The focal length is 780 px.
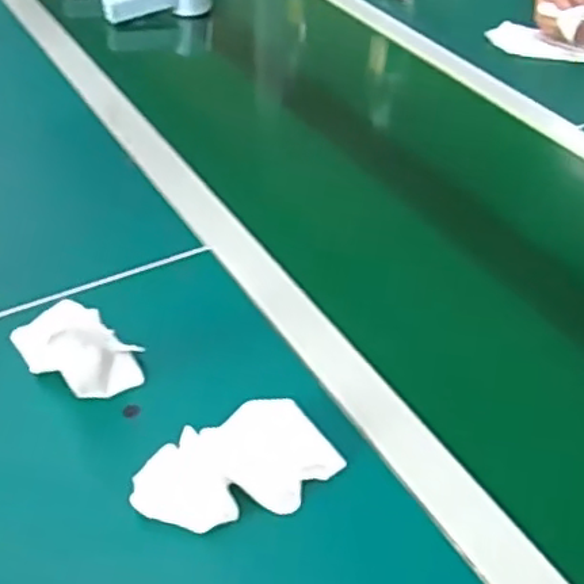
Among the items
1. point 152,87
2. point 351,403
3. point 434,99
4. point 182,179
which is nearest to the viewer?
point 351,403

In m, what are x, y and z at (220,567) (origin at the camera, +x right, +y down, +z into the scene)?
(-0.041, 0.160, 0.467)

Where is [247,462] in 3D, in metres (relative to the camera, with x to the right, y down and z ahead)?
(-0.028, 0.108, 0.502)

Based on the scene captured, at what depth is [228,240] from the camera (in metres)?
0.701

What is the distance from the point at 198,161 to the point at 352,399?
791 millimetres

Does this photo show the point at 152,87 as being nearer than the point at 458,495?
No

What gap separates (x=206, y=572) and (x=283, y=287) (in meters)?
0.251

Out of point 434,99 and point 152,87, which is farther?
point 434,99

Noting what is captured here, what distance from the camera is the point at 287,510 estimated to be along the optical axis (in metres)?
0.492

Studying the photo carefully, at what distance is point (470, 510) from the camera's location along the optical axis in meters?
0.491

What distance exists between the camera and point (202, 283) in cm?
66.2

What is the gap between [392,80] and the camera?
1.324 meters

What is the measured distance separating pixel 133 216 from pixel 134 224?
15 mm

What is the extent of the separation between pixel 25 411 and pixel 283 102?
106.0 centimetres

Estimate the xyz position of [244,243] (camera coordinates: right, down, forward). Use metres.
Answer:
(-0.042, -0.044, 0.696)

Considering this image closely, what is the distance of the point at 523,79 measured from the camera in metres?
1.068

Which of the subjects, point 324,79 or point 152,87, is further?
point 324,79

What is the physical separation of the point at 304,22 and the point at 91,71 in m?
0.586

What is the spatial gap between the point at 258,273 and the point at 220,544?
0.253 meters

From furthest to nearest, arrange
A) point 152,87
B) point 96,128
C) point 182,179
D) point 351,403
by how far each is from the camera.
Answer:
point 152,87 → point 96,128 → point 182,179 → point 351,403

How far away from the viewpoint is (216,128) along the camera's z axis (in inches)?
49.18

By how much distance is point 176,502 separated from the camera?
0.487 metres

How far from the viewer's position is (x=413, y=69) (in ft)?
4.253
